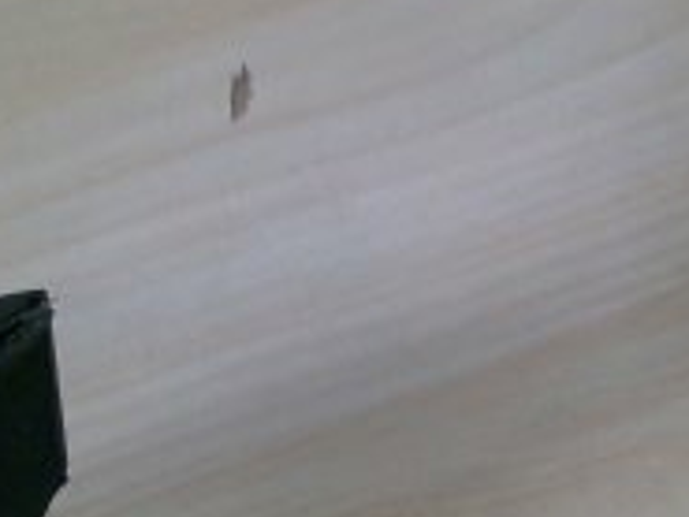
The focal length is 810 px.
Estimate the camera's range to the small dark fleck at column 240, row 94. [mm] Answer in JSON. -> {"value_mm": 220}
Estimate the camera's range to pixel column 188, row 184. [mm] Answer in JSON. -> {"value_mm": 213}
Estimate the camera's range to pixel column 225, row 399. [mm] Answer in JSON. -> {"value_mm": 196}
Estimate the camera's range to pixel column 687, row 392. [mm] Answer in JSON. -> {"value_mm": 190}
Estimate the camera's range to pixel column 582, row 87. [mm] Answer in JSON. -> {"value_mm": 215}
